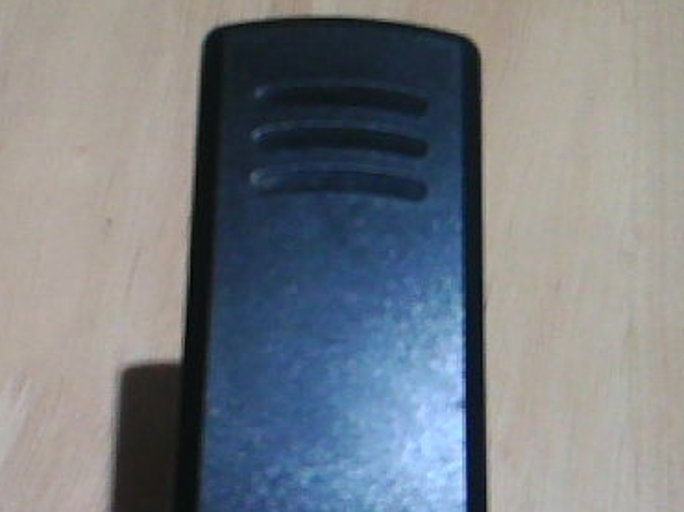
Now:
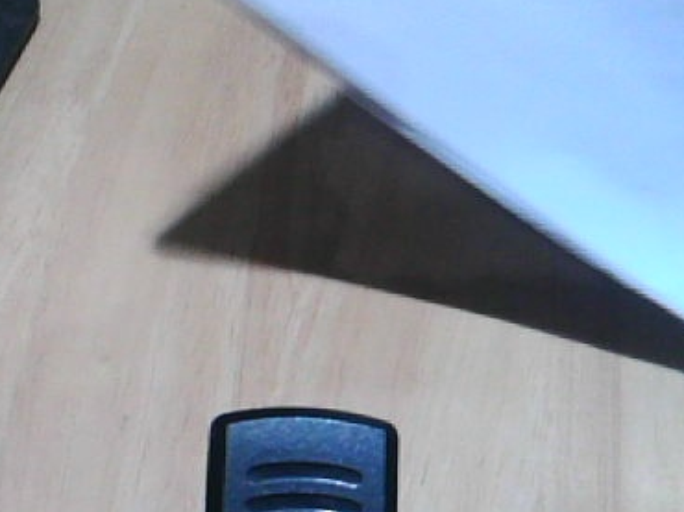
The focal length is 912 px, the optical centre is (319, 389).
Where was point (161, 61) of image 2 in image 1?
out of view
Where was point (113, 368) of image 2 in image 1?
[93, 161]
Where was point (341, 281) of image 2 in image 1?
hidden
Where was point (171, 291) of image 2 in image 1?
[165, 72]
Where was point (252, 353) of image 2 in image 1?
hidden
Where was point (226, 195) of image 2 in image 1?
out of view
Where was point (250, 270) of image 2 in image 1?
hidden
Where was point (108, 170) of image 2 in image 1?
out of view
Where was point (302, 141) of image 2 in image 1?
out of view
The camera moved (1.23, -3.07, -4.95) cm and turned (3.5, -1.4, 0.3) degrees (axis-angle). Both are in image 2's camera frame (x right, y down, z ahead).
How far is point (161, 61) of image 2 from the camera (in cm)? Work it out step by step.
Match in image 1: out of view, so can't triangulate
Depth ≈ 31.0 cm
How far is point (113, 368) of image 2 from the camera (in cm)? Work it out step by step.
Match in image 1: (93, 161)
Lens distortion: small
Without the rotation = (93, 161) rotated by (-3.5, 1.4, -0.3) degrees = (118, 222)
Parallax in y = 222 - 368 = -146 px
Pixels from centre = 222 - 389 = -167 px
Depth = (focal length · move down - pixels from centre · move ahead) / parallax = (912 · (-3.07) - (-167) · (-4.95)) / (-146) = (-2799.84 - 826.65) / (-146) = -3626.49 / (-146) = 24.8 cm
